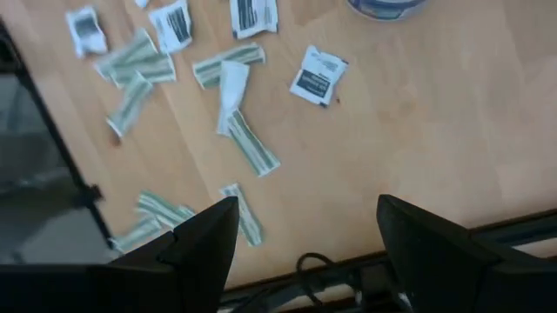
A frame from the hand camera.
The pale strip at (264, 161) is located 24.3 cm from the end effector's fingertips.
